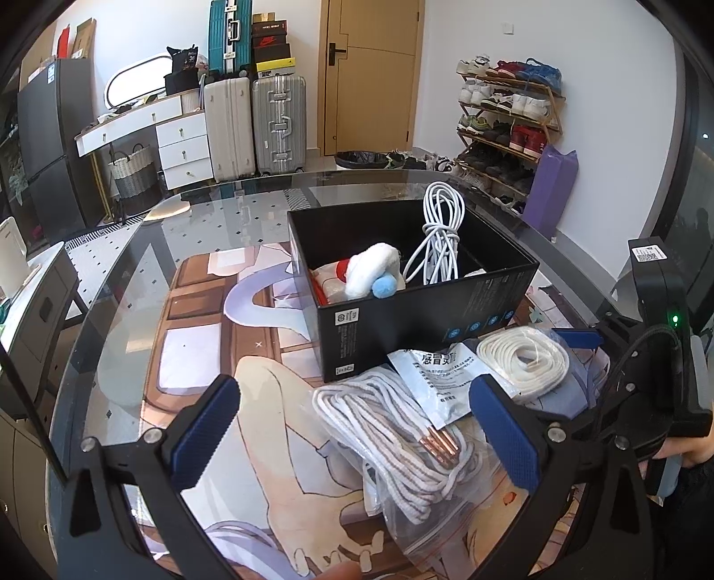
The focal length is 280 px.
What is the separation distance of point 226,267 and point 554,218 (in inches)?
63.36

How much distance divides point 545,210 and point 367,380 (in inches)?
58.09

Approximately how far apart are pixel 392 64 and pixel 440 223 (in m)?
2.485

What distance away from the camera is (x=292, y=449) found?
0.147m

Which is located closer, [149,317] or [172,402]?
[172,402]

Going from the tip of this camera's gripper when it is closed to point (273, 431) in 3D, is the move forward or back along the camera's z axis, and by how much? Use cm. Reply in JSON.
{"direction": "forward", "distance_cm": 2.4}

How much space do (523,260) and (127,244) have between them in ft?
1.717

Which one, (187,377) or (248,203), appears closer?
(187,377)

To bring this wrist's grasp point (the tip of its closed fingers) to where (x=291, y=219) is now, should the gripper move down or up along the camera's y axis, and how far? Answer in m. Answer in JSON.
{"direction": "up", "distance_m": 0.095}

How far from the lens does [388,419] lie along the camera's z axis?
127 mm

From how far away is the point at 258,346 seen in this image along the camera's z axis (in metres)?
0.203

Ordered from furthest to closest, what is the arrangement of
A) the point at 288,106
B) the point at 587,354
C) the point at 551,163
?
1. the point at 288,106
2. the point at 551,163
3. the point at 587,354

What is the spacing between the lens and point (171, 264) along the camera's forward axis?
0.916 feet

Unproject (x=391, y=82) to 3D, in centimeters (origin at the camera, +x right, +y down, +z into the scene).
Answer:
(31.5, -189.5, 186.7)

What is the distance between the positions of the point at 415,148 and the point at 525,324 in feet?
8.515

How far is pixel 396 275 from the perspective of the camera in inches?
6.50

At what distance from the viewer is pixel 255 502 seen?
11.8 centimetres

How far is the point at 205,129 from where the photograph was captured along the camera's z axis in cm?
129.6

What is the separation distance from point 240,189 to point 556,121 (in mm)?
1584

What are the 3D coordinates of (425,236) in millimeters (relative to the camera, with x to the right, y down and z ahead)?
(73, -63, 276)

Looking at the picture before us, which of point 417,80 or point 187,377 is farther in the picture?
point 417,80

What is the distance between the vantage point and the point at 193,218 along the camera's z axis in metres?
0.376

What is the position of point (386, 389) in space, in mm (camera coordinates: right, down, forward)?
(18, 52, 148)

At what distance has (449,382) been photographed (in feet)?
0.501

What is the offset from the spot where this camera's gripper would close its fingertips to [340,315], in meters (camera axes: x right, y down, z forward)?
(-0.007, -0.025, 0.011)

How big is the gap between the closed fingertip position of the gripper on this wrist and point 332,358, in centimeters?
3.7

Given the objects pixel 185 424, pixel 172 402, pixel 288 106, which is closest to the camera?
pixel 185 424
